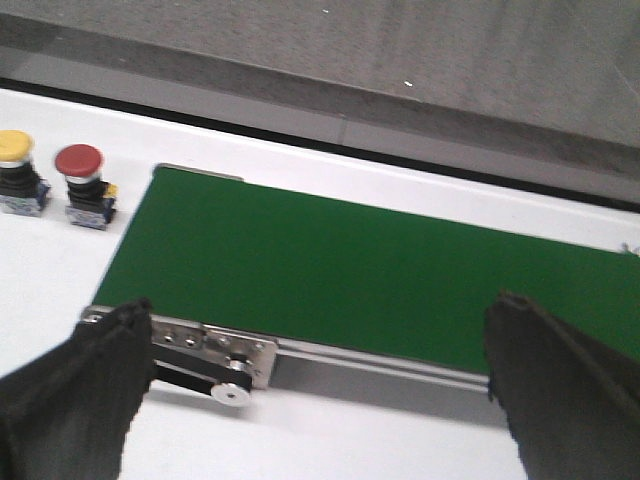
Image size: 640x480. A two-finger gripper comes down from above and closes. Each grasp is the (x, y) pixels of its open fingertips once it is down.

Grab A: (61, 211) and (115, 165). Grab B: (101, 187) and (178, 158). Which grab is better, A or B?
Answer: A

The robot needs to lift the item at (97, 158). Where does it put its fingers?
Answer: [[45, 191], [120, 180]]

